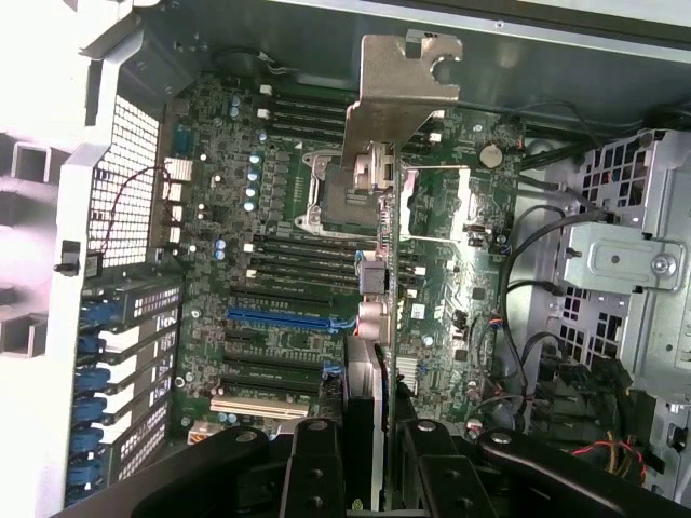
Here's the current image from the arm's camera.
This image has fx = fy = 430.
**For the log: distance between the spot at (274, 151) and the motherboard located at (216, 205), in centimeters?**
about 6.9 cm

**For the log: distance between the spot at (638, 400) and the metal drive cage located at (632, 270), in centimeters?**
about 9.5 cm

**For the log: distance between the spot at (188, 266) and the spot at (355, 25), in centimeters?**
about 24.1 cm

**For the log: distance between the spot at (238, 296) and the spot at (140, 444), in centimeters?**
about 13.7 cm

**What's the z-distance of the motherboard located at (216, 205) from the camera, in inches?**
about 14.3 in

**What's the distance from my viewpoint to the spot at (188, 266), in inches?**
about 14.8 in

